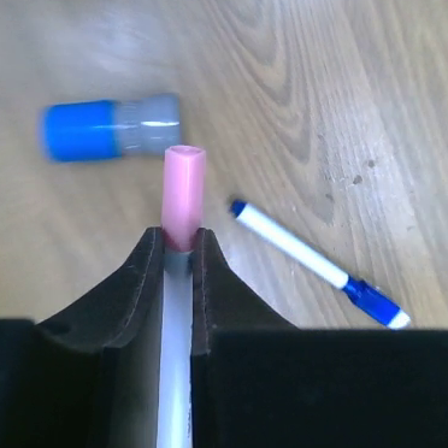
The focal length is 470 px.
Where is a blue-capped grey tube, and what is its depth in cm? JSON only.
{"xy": [112, 128], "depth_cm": 20.9}
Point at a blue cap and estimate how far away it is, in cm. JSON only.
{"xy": [370, 301], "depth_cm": 24.6}
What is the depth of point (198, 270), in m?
0.106
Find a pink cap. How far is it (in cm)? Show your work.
Location: (183, 187)
Opposite edges: (163, 197), (203, 199)
Apparent size = √((203 − 163)² + (199 − 197)²) = 40 px
Real size ≈ 1.2 cm
Depth = focal length × real size / apparent size = 470 × 1.2 / 40 = 14.1 cm
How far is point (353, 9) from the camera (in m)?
0.226
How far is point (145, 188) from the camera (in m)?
0.240
